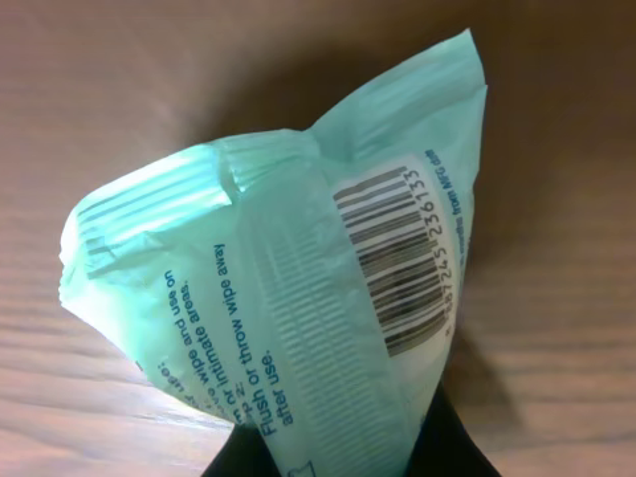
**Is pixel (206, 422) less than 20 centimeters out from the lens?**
yes

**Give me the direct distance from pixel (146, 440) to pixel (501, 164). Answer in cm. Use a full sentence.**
A string stretched from pixel (146, 440) to pixel (501, 164) would measure 13.3 centimeters.

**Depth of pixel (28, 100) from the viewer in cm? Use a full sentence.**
From the lens, pixel (28, 100) is about 10.8 centimeters away.

